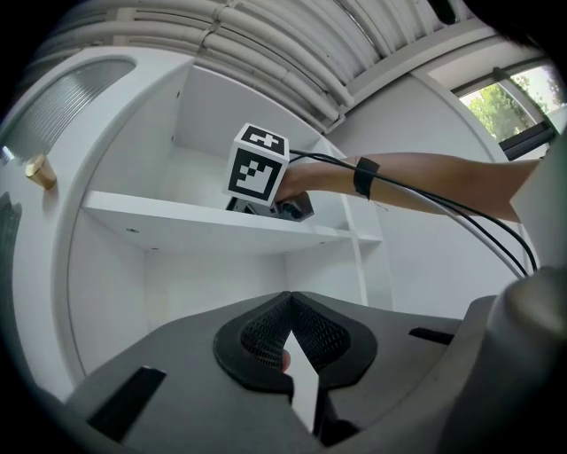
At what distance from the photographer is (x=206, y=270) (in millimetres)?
285

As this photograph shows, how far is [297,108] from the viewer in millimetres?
751

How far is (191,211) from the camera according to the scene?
3.98 inches

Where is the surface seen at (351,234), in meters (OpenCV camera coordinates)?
(0.142, 0.018, 0.277)

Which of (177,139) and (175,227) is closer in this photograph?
(175,227)

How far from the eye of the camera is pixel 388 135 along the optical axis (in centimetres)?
70.4

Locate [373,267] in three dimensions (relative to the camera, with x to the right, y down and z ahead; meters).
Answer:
(0.342, 0.161, 0.462)

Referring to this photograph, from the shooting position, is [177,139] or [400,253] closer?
[177,139]

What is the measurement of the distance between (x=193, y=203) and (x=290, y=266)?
0.33 m

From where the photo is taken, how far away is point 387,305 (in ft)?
1.28

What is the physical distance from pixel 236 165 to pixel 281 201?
0.336 feet

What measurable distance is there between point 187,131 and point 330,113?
0.93m

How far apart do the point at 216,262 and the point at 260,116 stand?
0.39 m

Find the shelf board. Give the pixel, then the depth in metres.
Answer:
(176, 220), 0.095 metres

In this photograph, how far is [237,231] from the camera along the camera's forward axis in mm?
145

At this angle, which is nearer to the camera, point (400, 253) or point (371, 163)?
point (371, 163)

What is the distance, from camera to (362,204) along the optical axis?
53.0 centimetres

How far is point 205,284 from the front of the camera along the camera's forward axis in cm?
27.3
